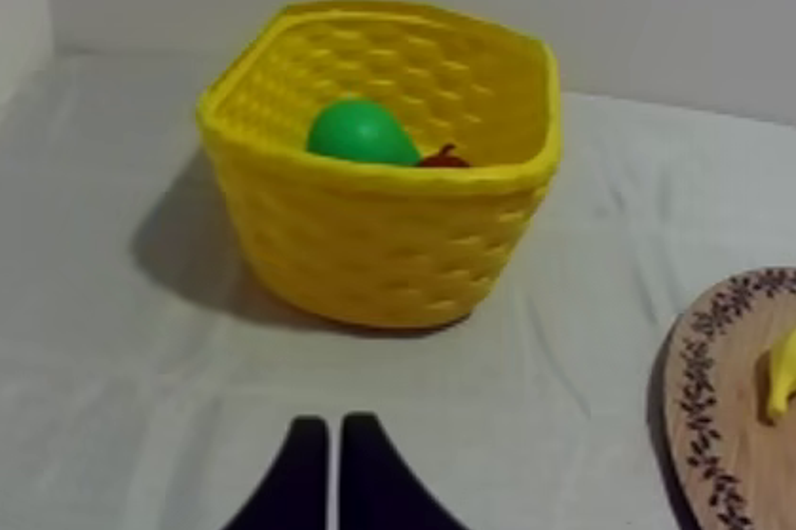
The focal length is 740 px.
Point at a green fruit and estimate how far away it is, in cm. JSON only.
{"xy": [354, 133], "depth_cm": 43.2}
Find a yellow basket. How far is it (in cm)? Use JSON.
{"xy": [377, 242], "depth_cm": 34.4}
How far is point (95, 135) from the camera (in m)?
0.563
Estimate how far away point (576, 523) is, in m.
0.296
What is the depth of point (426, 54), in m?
0.503
